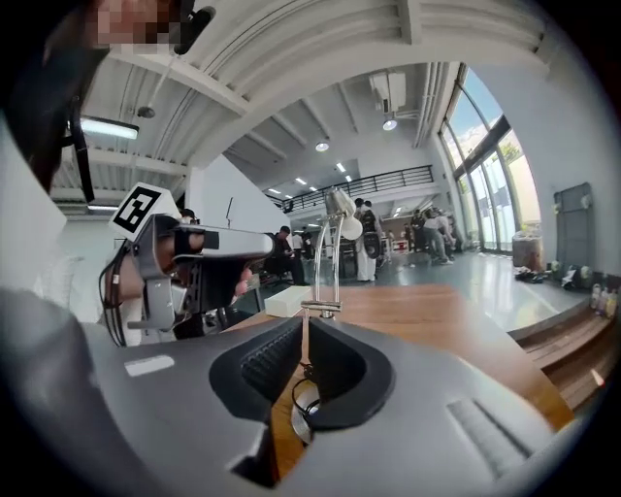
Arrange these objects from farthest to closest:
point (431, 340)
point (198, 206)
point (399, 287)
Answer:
point (198, 206) > point (399, 287) > point (431, 340)

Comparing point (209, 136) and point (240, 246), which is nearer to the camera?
point (240, 246)

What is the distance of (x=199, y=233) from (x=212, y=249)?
0.074 ft

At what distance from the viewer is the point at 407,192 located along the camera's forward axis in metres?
5.44

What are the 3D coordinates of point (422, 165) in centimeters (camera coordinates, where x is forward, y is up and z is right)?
(494.8, 342.1, 495.2)

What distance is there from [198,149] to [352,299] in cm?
305.6

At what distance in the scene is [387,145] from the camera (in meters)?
5.47

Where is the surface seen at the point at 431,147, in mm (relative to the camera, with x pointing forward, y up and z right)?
(4246, 3958, 4999)

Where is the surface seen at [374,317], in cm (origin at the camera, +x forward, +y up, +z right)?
(55.8, -31.4, 28.1)

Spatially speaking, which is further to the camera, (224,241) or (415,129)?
(415,129)

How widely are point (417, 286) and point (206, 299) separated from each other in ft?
3.35

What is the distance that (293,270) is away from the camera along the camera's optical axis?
262.2 cm

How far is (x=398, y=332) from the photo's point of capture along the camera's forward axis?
0.43 metres

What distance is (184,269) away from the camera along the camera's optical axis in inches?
5.45

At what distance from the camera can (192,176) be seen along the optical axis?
6.634 feet

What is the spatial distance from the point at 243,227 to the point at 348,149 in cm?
620.8

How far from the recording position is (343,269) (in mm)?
3240

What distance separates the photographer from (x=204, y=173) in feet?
7.28

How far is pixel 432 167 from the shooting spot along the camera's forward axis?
15.374 feet

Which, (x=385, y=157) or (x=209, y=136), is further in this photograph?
(x=385, y=157)

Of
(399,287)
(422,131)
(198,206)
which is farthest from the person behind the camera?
(422,131)

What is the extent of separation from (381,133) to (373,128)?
18.18 inches

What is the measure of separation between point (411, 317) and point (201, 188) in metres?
3.13
